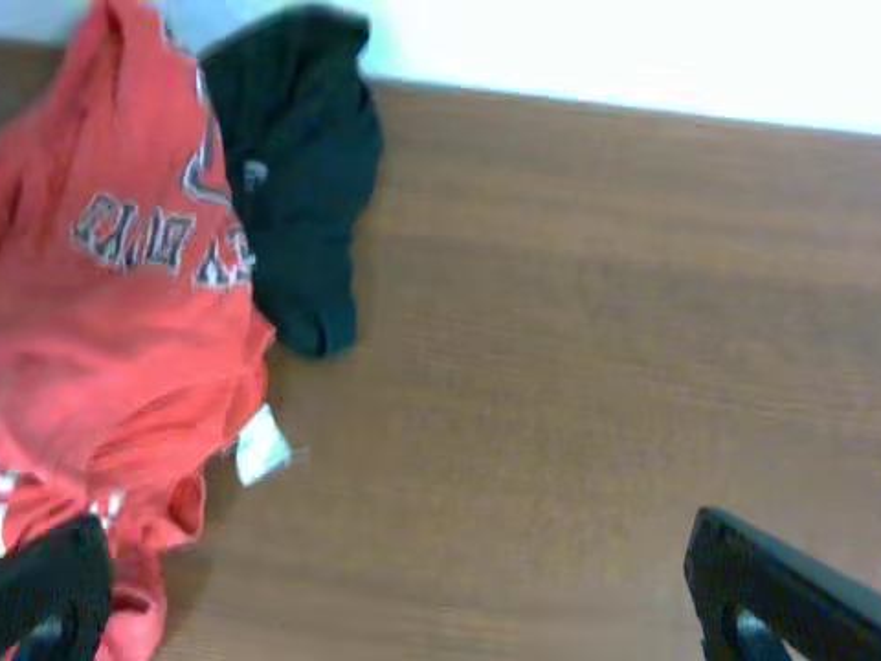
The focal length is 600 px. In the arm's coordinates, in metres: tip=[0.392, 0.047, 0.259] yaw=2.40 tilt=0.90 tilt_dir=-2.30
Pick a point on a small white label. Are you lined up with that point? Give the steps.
Small white label: pixel (265, 450)
Spot straight below the gripper: (404, 596)
Gap right in the picture: about -0.087 m
Gap up in the picture: about 0.082 m
Picture right, in the arm's axes = (cos(yaw), sin(yaw)) = (cos(2.40), sin(2.40)) = (-0.737, 0.675)
Picture up, in the arm's axes = (-sin(yaw), cos(yaw)) = (-0.675, -0.737)
Move = gap right * picture right + gap up * picture up = -0.087 * (-0.737, 0.675) + 0.082 * (-0.675, -0.737) = (0.009, -0.119) m
New position = tip + move = (0.392, 0.047) + (0.009, -0.119) = (0.401, -0.072) m
Distance to move = sqrt(0.009^2 + (-0.119)^2) = 0.119 m
Lined up (within 0.02 m)? 0.119 >= 0.02, so no
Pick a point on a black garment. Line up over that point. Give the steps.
Black garment: pixel (289, 92)
Spot straight below the gripper: (404, 596)
Gap right in the picture: about -0.085 m
Gap up in the picture: about 0.327 m
Picture right, in the arm's axes = (cos(yaw), sin(yaw)) = (cos(2.40), sin(2.40)) = (-0.737, 0.675)
Picture up, in the arm's axes = (-sin(yaw), cos(yaw)) = (-0.675, -0.737)
Move = gap right * picture right + gap up * picture up = -0.085 * (-0.737, 0.675) + 0.327 * (-0.675, -0.737) = (-0.158, -0.298) m
New position = tip + move = (0.392, 0.047) + (-0.158, -0.298) = (0.234, -0.251) m
Distance to move = sqrt((-0.158)^2 + (-0.298)^2) = 0.337 m
Lined up before moving (within 0.02 m)? 0.337 >= 0.02, so no
